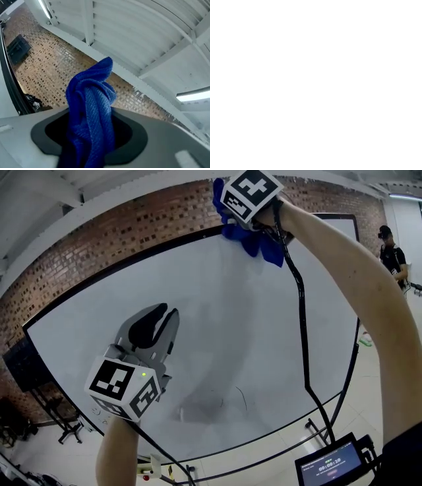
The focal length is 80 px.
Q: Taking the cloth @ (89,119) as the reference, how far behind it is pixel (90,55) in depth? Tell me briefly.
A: Roughly 1.6m farther from the camera.
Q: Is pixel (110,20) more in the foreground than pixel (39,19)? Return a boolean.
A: true
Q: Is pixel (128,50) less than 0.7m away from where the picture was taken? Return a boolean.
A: false
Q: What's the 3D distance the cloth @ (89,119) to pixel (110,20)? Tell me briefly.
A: 1.4m
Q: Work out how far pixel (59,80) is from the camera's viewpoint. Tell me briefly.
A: That's 1.5m.
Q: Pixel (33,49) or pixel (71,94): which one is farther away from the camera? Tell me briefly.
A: Pixel (33,49) sits farther back.
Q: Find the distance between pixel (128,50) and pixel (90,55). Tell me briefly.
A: My estimate is 0.8m.
